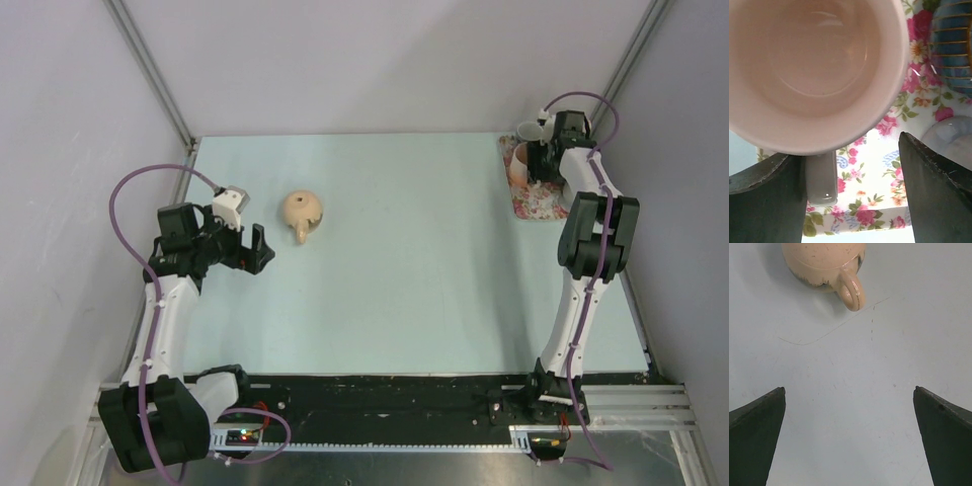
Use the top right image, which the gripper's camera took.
**Question:** Relative to where the hand is now, is the floral tray at 870,198 left or right?
**Answer:** Right

**Question:** Could you estimate how far the floral tray at 870,198 is from the camera?
**Answer:** Roughly 21.2 centimetres

